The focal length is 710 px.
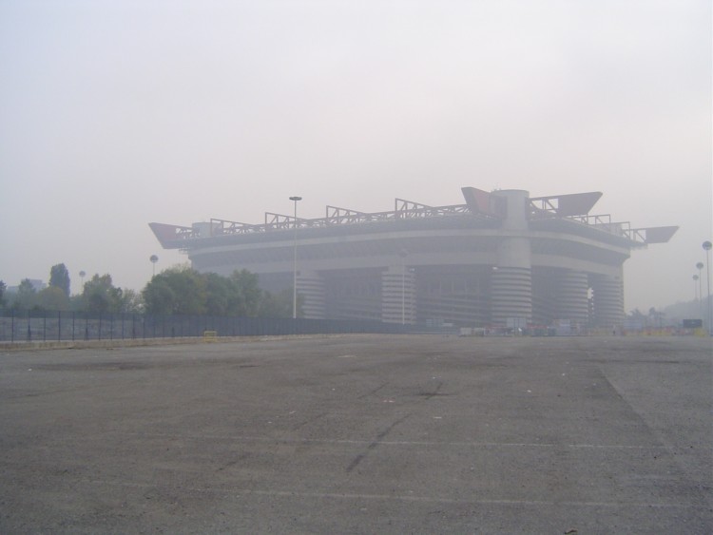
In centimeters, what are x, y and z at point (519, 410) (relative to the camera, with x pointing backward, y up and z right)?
(-1283, -258, 295)

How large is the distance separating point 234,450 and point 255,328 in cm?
5919

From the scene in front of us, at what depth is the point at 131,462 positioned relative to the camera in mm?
8555

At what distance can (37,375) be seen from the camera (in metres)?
20.6

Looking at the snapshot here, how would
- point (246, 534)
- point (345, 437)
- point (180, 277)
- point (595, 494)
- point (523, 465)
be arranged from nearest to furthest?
point (246, 534) → point (595, 494) → point (523, 465) → point (345, 437) → point (180, 277)

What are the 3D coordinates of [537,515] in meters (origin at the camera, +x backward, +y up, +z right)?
(-6.40, -2.24, 1.63)

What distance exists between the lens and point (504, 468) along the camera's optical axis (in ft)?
26.9

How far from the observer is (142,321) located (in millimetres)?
52625

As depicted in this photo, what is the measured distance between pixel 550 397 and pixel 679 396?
2.73 m

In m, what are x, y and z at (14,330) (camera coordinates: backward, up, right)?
(-41.62, -3.68, -20.05)

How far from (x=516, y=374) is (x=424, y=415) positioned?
8.84m

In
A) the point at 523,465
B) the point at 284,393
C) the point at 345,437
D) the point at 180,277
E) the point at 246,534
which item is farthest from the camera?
the point at 180,277

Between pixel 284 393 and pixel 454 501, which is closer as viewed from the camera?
pixel 454 501

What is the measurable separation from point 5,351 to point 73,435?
3102cm

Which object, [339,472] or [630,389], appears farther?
[630,389]

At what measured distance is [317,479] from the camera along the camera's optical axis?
7.74 metres

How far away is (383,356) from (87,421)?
66.4 feet

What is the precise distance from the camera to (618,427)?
430 inches

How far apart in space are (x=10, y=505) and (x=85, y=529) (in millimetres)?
1211

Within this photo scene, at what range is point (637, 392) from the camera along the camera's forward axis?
15570 millimetres

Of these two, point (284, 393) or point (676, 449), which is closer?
point (676, 449)

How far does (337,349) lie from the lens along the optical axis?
41062 millimetres

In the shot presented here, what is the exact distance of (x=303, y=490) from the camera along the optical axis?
7285 mm
